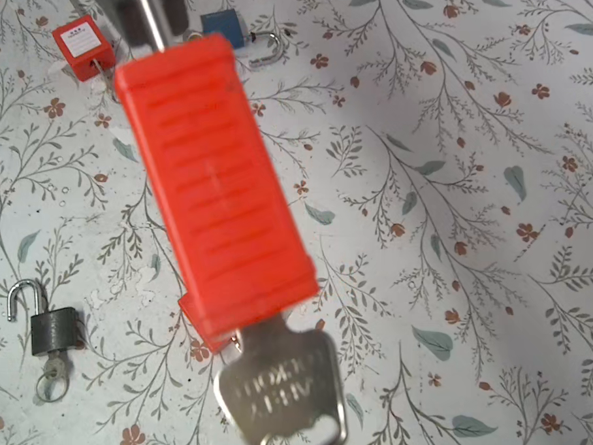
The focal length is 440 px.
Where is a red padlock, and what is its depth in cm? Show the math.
Pixel: (86, 49)
Edges: (71, 22), (100, 72)
Size in pixels = √((100 - 71)² + (72 - 22)²) = 58 px
True size ≈ 5.0 cm
Distance from the camera = focal length × true size / size in pixels = 440 × 5.0 / 58 = 37.9 cm
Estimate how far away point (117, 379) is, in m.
0.325
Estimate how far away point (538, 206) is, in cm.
38.0
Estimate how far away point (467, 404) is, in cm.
32.7
